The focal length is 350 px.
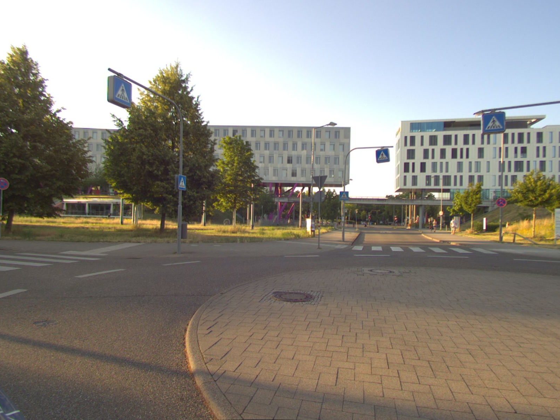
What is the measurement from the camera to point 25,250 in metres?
14.5

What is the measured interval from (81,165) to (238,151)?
41.5 feet

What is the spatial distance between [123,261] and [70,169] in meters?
12.1

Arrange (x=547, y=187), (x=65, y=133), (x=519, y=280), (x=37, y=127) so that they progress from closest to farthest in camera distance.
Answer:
(x=519, y=280) → (x=37, y=127) → (x=65, y=133) → (x=547, y=187)

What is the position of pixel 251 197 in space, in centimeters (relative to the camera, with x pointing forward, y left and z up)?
(3139, 256, 112)

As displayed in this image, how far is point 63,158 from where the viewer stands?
20.1m

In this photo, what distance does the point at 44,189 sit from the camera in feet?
66.0

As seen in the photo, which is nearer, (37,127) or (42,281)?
(42,281)

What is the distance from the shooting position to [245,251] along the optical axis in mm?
16001

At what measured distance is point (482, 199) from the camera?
125 feet

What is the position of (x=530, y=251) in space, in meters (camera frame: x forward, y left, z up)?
(17.28, -11.87, -1.90)

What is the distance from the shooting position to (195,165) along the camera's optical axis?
20.0 metres

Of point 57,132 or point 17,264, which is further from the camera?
point 57,132

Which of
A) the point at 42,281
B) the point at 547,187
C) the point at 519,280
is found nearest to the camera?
the point at 42,281

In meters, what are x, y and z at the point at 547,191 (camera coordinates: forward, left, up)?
(27.10, -19.83, 1.33)

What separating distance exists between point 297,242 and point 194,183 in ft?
23.6

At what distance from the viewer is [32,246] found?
15.5 m

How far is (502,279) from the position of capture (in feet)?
28.2

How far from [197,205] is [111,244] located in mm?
5132

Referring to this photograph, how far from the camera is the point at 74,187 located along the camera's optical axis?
826 inches

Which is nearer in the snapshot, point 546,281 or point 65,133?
point 546,281

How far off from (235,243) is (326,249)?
16.6 feet

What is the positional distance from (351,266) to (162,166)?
1599 cm
